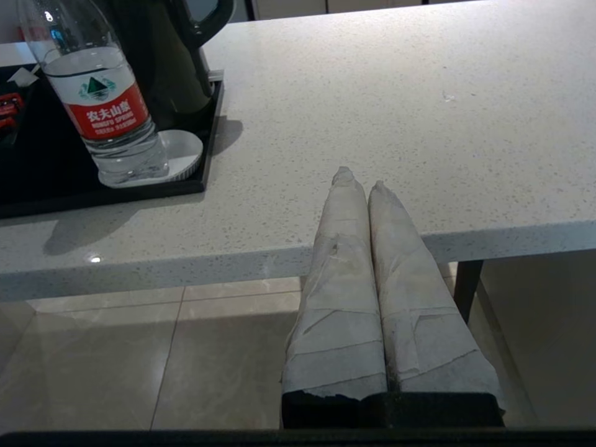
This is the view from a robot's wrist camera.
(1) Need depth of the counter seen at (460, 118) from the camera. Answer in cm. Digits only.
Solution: 44.2
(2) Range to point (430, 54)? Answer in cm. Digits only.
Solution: 55.9
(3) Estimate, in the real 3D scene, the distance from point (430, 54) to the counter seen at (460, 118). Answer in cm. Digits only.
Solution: 16.9
